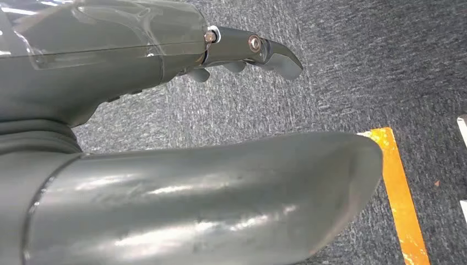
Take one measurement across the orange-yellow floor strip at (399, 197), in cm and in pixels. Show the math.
Real size: about 4.6 cm
Opposite edges: (389, 200), (410, 194)
Apparent size = sqrt((410 - 389)^2 + (200 - 194)^2) = 22 px
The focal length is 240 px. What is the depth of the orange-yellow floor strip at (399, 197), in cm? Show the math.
Depth = focal length * real size / apparent size = 240 * 4.6 / 22 = 50.2 cm
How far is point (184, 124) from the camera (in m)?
0.810
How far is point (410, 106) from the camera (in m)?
0.553
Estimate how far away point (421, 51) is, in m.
0.562
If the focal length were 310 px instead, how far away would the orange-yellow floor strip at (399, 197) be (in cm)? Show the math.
Depth = focal length * real size / apparent size = 310 * 4.6 / 22 = 64.8 cm
